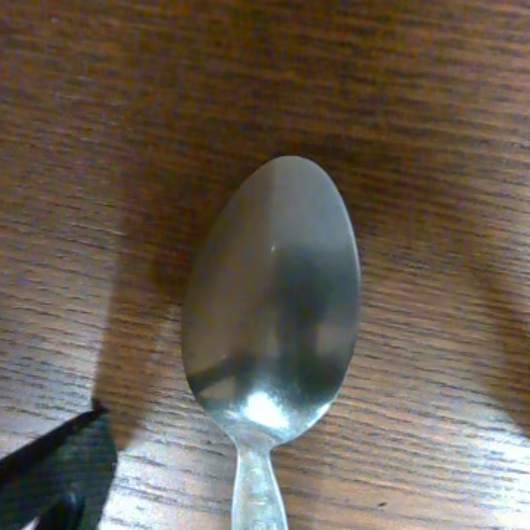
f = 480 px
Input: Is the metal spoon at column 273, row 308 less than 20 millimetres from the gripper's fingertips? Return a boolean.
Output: False
